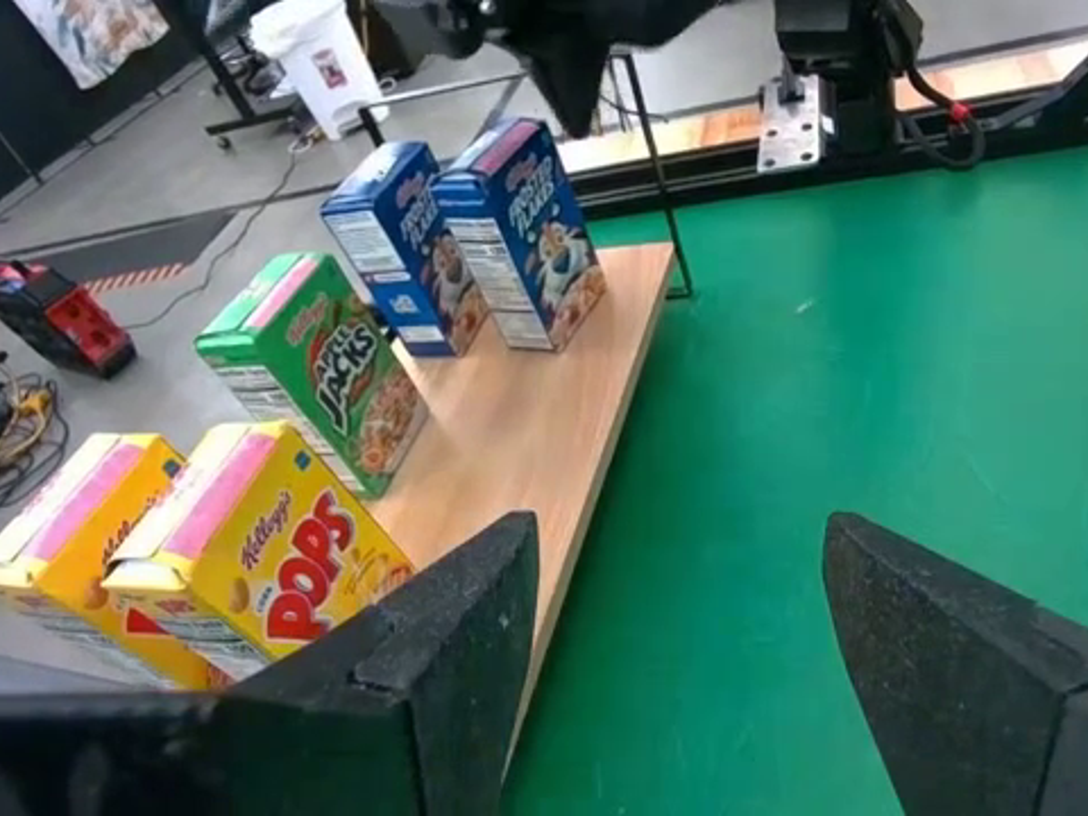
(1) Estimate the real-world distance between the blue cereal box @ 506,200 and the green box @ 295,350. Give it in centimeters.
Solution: Looks like 13.7 centimeters.
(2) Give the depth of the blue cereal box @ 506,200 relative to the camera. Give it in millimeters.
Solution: The depth is 403 millimeters.
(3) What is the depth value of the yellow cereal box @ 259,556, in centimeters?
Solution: That's 26.4 centimeters.
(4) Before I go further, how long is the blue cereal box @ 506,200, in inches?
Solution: I'd put the blue cereal box @ 506,200 at 5.1 inches.
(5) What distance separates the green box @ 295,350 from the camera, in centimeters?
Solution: Maybe 36.3 centimeters.
